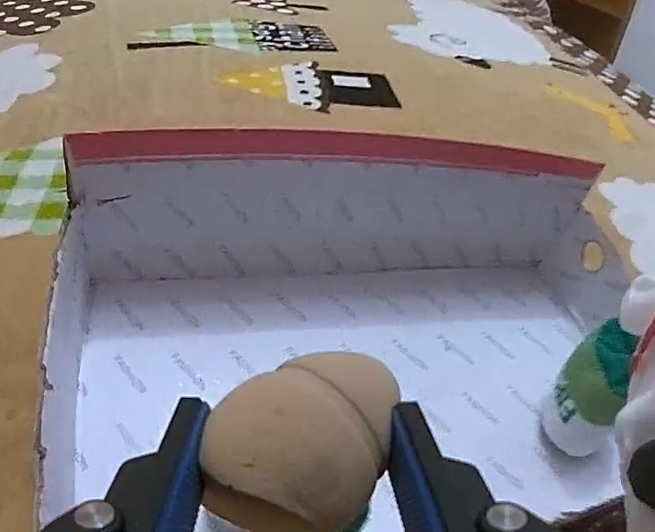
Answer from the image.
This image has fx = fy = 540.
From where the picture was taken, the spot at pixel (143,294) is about 258 millimeters away.
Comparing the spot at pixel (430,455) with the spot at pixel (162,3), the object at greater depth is the spot at pixel (162,3).
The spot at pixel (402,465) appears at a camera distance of 104 millimeters.
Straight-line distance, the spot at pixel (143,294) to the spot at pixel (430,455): 197 millimeters.
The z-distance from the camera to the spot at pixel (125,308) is 250 millimeters.
